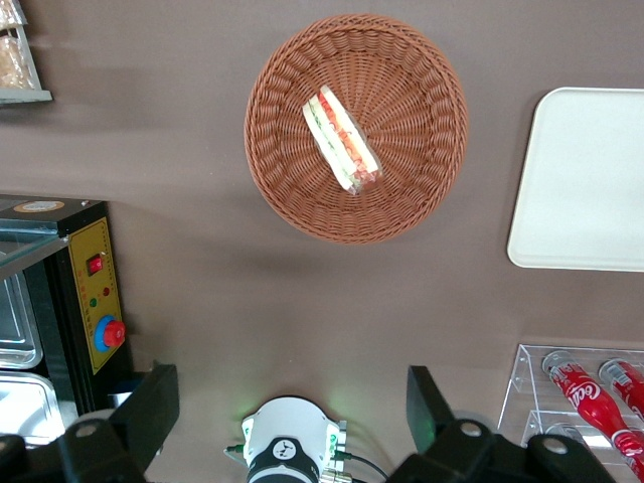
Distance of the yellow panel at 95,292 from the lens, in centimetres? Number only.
59.0

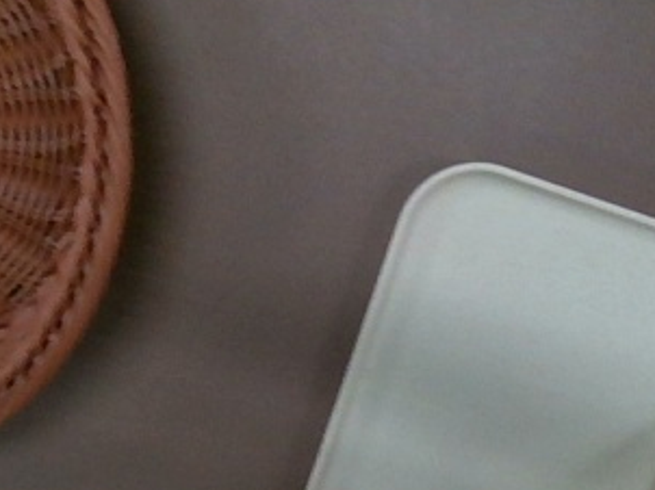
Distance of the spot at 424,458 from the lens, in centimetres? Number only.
38.2

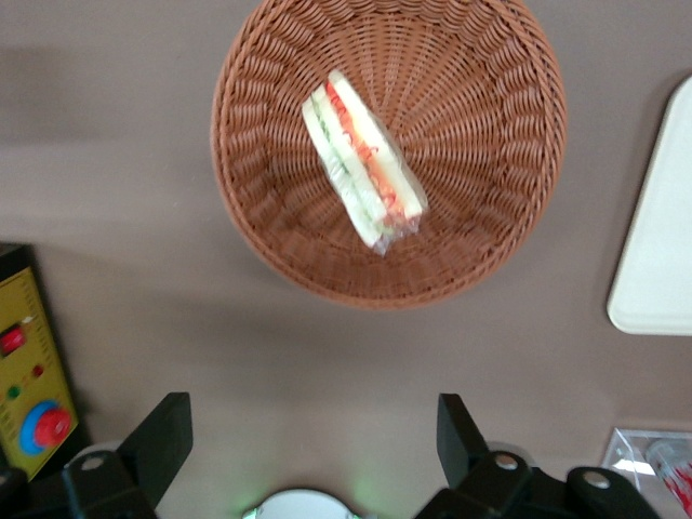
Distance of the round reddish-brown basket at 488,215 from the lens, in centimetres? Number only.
39.6

